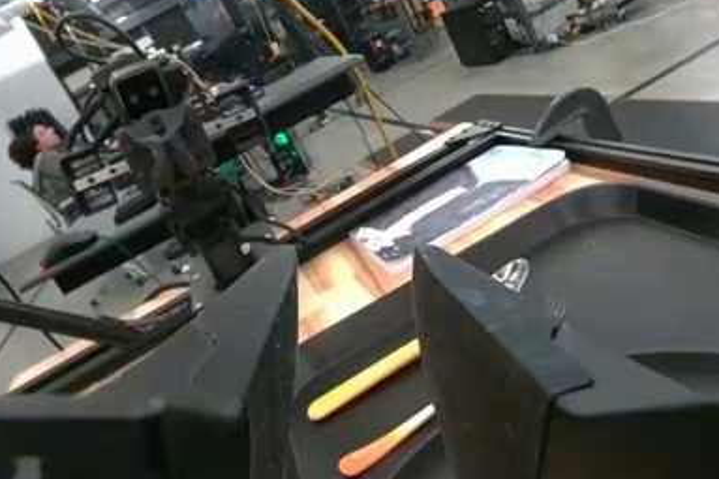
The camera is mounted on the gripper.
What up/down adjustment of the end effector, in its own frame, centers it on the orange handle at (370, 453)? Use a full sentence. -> Measured in the wrist cam image, the orange handle at (370, 453)'s vertical distance from the end effector's aim line is 244 millimeters down.
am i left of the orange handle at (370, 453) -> yep
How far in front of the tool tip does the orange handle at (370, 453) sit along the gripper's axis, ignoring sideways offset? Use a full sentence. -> Ignoring sideways offset, the orange handle at (370, 453) is ahead of the fingertips along the approach axis by 191 millimeters.
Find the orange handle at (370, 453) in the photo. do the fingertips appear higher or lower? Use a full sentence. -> The fingertips are higher in the photo.
